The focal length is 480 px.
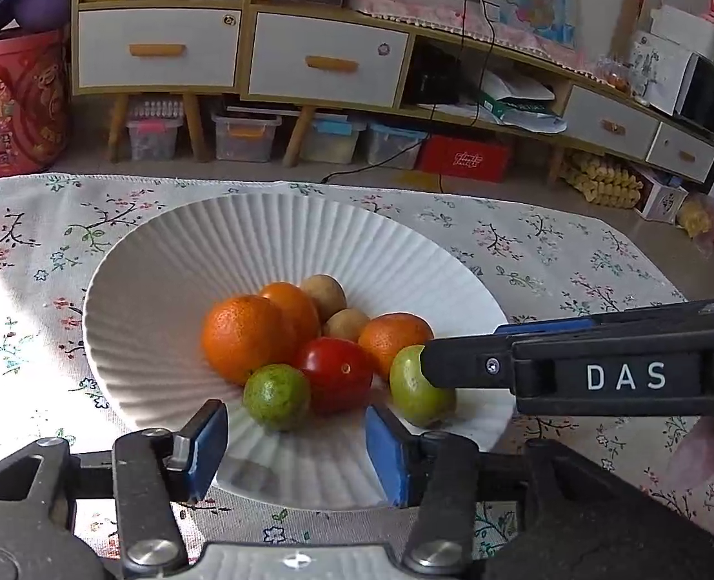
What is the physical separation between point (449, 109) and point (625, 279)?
2.846 ft

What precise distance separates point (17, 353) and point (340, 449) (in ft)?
0.537

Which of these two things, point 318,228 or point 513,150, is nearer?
point 318,228

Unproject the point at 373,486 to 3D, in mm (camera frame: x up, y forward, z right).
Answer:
(-67, 156, 7)

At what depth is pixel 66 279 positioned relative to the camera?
0.801ft

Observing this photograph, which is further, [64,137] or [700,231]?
[700,231]

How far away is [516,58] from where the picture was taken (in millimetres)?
1104

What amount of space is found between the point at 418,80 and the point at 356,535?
44.56 inches

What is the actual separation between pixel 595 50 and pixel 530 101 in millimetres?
489

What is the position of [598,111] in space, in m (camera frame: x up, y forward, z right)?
(0.542, 1.271, 0.752)

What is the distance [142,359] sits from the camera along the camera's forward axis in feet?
0.597

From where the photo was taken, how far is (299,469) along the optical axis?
0.162 meters

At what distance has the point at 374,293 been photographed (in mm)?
275

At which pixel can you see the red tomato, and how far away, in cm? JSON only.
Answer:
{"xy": [335, 384], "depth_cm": 19.7}

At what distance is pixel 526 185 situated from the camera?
1.424 meters

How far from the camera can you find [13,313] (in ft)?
0.693

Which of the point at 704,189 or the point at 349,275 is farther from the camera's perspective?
the point at 704,189

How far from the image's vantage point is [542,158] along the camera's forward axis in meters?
1.438
